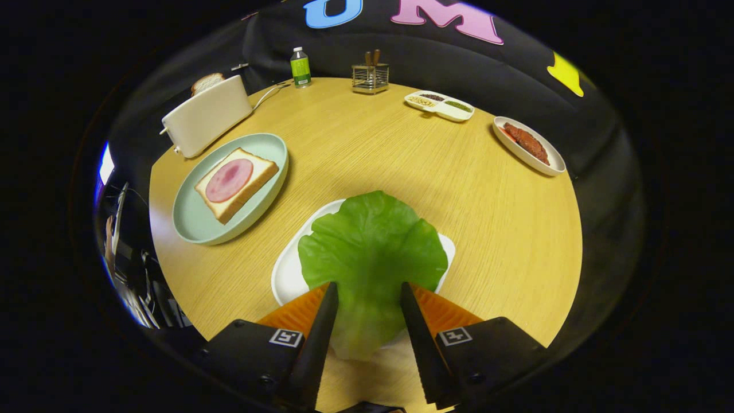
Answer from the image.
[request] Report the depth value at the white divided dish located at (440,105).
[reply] Close to 0.332 metres.
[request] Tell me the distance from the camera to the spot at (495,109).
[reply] Maybe 0.401 metres.
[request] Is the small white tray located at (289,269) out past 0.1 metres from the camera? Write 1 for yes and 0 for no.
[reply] 1
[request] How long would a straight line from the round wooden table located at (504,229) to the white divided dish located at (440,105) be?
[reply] Close to 0.333 metres.
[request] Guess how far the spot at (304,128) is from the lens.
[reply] About 0.304 metres.
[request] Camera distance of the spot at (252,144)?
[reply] I'd estimate 0.240 metres.
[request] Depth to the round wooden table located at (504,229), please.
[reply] I'd estimate 0.183 metres.
